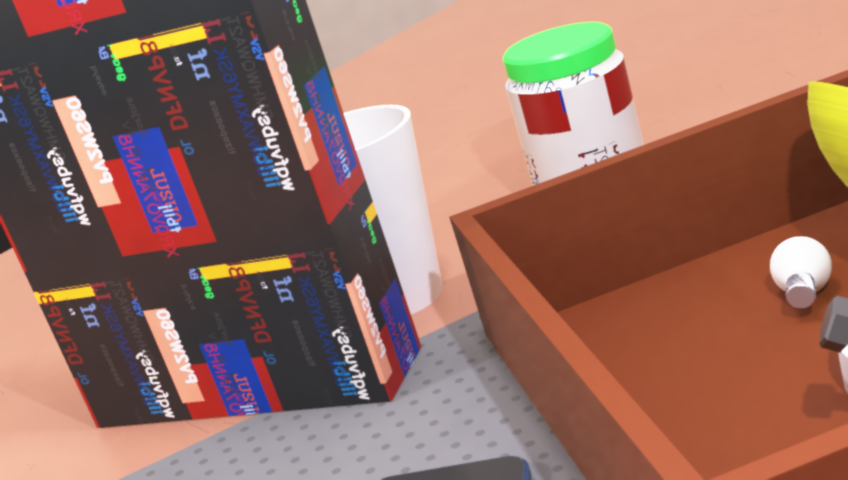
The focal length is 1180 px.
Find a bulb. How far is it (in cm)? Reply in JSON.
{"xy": [800, 269], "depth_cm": 57.9}
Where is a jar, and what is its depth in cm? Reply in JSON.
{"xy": [570, 99], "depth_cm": 72.4}
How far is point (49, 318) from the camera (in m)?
0.67
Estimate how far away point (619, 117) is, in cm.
73.8
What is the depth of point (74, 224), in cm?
63.5
